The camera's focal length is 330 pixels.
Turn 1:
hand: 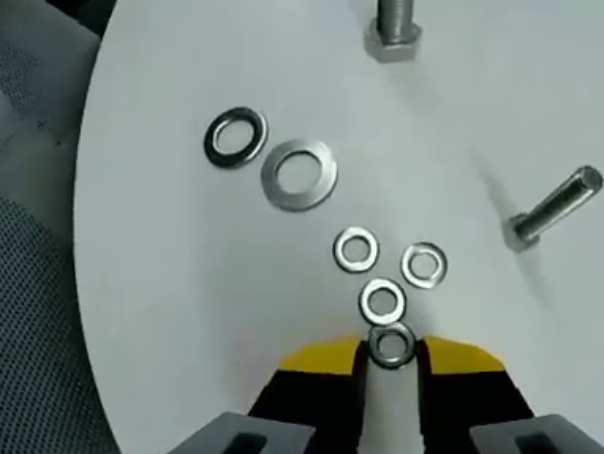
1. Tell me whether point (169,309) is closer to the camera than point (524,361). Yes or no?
No.
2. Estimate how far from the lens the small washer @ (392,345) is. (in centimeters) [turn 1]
Approx. 12.4 cm.
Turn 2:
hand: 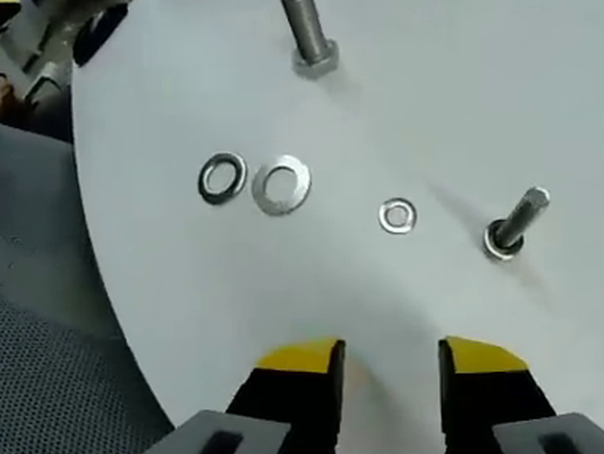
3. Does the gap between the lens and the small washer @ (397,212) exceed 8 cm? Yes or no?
Yes.
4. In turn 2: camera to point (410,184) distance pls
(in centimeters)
Approx. 17.1 cm.
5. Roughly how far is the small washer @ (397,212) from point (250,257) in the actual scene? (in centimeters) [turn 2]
Approx. 8.4 cm.
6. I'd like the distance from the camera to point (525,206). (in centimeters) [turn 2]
Approx. 9.6 cm.
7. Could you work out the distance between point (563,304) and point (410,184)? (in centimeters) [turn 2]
Approx. 10.5 cm.
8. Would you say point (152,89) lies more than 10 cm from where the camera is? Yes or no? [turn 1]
Yes.
